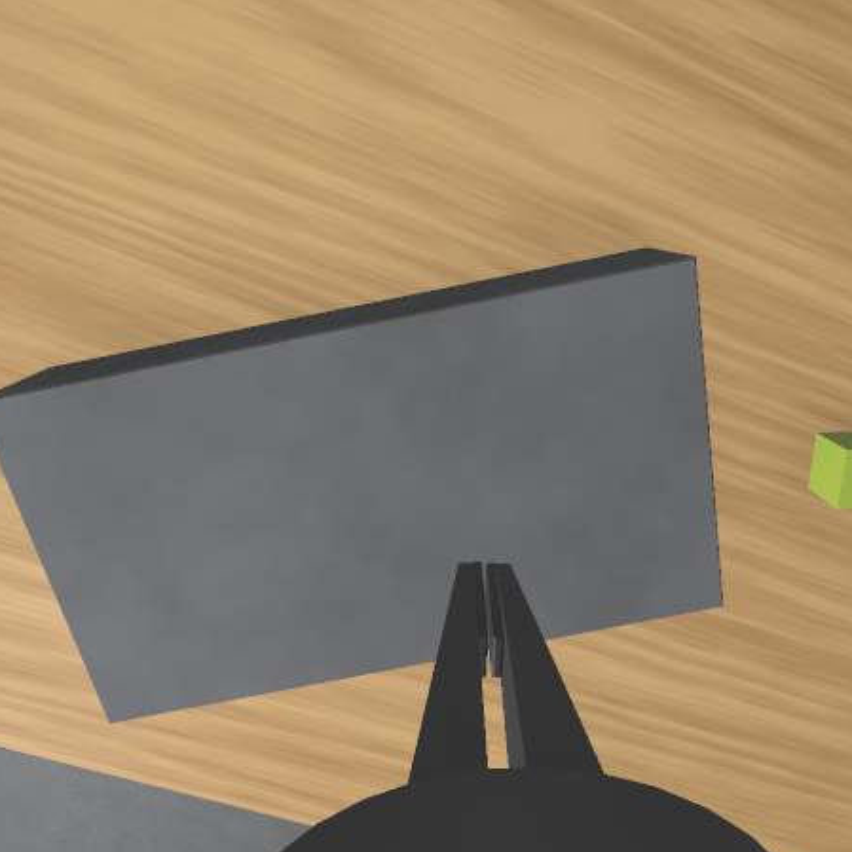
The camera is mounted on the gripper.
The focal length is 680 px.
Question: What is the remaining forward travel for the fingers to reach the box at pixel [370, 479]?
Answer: 0.068 meters

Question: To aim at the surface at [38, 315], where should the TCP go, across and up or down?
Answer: Left: 0.168 meters / up: 0.048 meters

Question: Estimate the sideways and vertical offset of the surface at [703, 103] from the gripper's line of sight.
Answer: Right: 0.084 meters / up: 0.125 meters

